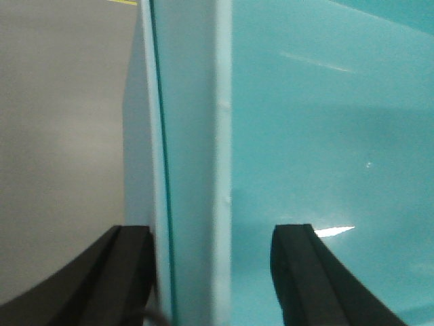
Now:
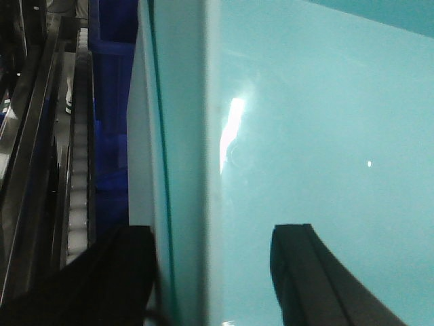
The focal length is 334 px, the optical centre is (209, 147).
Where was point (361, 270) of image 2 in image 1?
[352, 265]
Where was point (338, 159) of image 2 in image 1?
[332, 155]
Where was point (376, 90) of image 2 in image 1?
[370, 87]
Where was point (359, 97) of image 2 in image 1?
[353, 93]
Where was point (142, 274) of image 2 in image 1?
on the gripper
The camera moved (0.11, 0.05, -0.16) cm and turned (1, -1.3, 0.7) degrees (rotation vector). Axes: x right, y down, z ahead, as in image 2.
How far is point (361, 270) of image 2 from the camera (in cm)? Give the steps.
In image 1: (352, 265)
Lens distortion: small
Without the rotation = (352, 265) rotated by (-1, 1.3, -0.7) degrees = (364, 271)
Parallax in x = 364 − 361 = 3 px, too small to triangulate
Estimated depth ≈ 22.2 cm
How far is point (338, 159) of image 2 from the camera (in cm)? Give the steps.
In image 1: (332, 155)
Lens distortion: small
Without the rotation = (332, 155) rotated by (-1, 1.3, -0.7) degrees = (341, 159)
Parallax in x = 341 − 338 = 3 px, too small to triangulate
Estimated depth ≈ 23.1 cm
